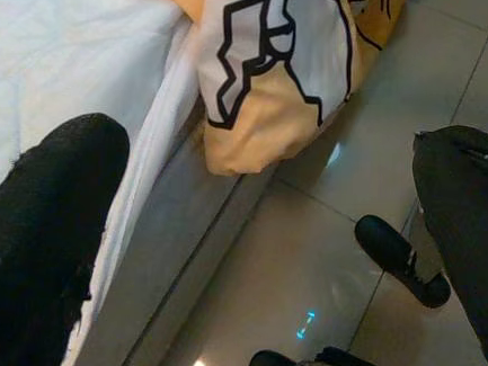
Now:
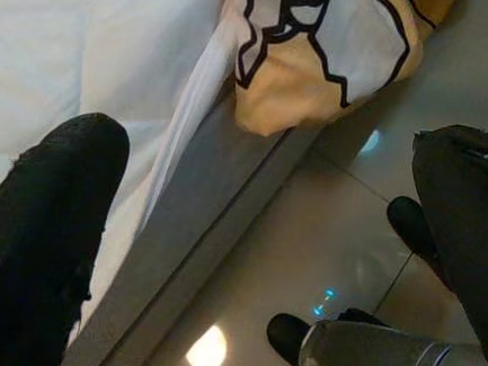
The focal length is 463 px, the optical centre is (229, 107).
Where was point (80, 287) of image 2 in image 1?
on the gripper
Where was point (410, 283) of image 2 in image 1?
[386, 299]
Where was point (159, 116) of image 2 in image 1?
hidden
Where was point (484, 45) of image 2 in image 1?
[427, 57]
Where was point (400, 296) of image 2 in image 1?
[377, 317]
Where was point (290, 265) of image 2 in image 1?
[264, 298]
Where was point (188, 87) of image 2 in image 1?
[138, 147]
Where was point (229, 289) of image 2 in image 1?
[205, 333]
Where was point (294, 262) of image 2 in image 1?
[268, 295]
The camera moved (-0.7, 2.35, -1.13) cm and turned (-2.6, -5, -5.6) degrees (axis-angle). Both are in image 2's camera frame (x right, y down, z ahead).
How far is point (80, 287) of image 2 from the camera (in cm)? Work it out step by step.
In image 1: it moves with the camera, so can't triangulate
Depth by eye ≈ 7.7 cm
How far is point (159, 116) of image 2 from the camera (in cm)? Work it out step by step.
In image 1: hidden, so can't triangulate
Depth by eye ≈ 33.5 cm
